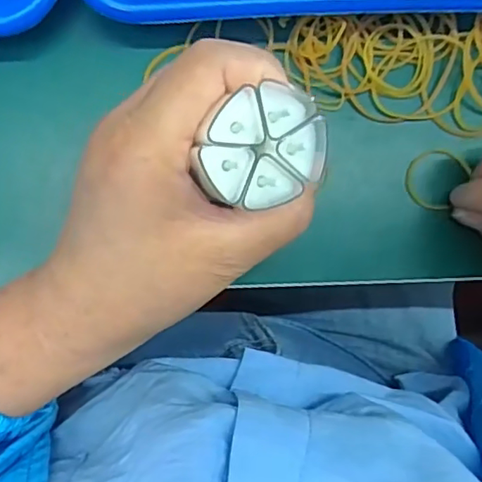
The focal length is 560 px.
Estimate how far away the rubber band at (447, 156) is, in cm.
28.8
